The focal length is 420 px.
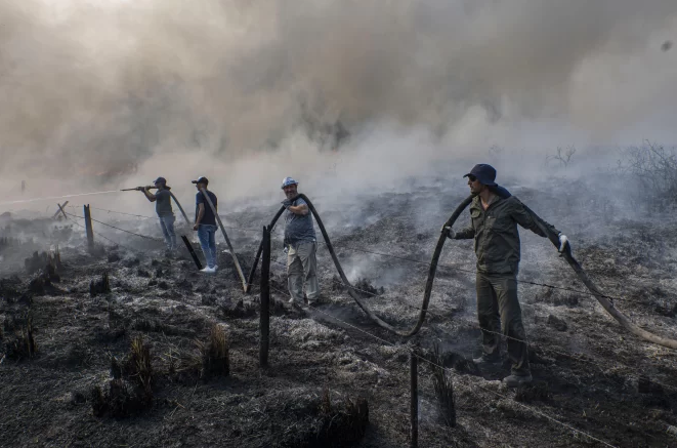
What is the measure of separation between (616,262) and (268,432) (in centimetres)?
833

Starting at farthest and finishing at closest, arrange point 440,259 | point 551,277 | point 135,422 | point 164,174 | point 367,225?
point 164,174 → point 367,225 → point 440,259 → point 551,277 → point 135,422

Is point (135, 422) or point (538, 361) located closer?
point (135, 422)

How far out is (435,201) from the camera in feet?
51.2

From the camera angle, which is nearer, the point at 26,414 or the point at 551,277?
the point at 26,414

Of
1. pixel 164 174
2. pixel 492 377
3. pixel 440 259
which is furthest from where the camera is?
pixel 164 174

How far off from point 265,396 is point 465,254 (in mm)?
7090

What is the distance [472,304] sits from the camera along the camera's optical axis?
7295 mm

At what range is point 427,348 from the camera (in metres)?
5.47

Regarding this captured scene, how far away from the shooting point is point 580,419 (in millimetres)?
3875

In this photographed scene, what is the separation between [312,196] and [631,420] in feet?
57.4

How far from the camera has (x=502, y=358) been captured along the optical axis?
5.02 meters

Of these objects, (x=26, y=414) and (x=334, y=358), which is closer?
(x=26, y=414)

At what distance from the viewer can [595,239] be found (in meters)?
10.1

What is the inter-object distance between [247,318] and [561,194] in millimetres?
12618

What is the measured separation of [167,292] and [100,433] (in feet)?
14.7

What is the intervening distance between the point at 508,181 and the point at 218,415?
61.7 feet

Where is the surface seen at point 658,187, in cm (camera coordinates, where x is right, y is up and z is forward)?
(1000, 115, 1325)

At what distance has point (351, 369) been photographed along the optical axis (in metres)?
4.81

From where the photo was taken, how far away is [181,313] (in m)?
6.73

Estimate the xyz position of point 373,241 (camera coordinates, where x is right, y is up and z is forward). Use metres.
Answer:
(0.95, -0.48, 11.58)

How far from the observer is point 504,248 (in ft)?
14.8

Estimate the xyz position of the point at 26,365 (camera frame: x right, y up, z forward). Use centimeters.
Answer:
(-356, -161, 476)
